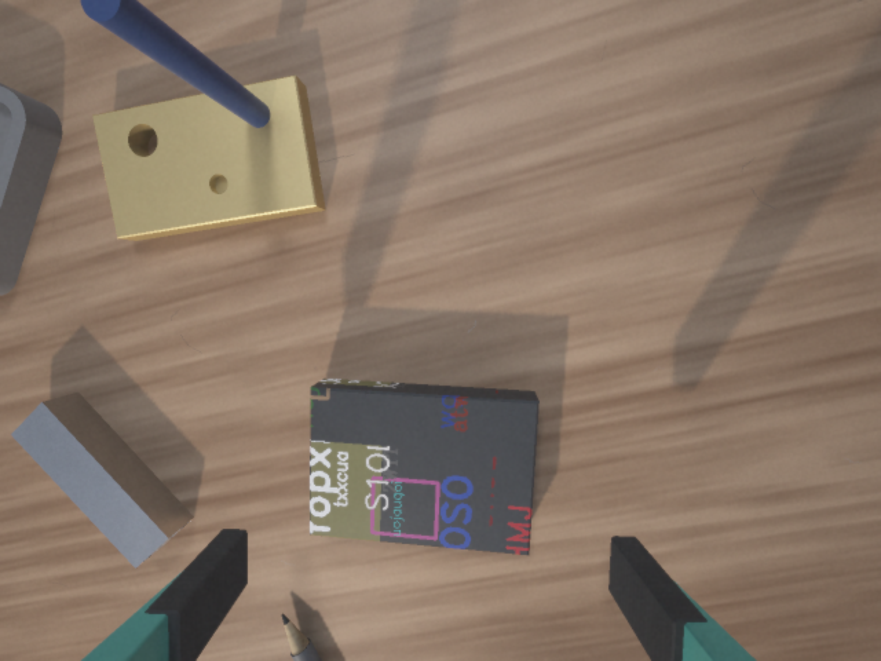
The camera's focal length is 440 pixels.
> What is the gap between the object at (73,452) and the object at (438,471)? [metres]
0.055 m
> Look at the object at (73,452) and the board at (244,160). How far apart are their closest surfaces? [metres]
0.068 m
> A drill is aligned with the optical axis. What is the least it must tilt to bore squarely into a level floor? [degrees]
8 deg
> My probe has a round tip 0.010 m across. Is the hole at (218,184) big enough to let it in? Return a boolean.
False
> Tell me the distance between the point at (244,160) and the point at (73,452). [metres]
0.127 m
